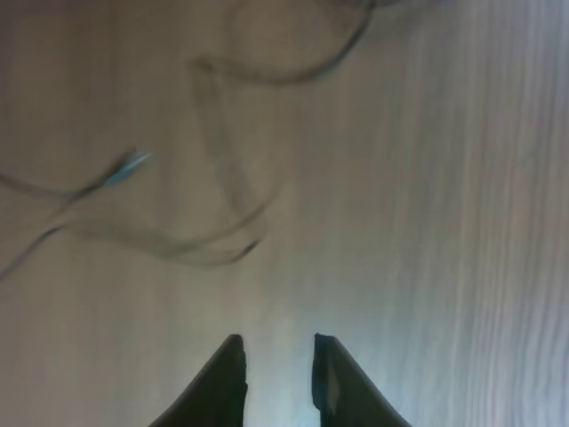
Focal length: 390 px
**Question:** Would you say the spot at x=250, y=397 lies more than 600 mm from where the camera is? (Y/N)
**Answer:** N.

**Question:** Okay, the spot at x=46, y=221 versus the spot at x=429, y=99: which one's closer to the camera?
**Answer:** It's the spot at x=429, y=99.

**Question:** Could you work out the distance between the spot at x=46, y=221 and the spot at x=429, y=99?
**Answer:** ~312 mm

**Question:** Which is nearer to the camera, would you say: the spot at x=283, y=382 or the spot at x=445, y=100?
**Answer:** The spot at x=445, y=100, by the look of it.

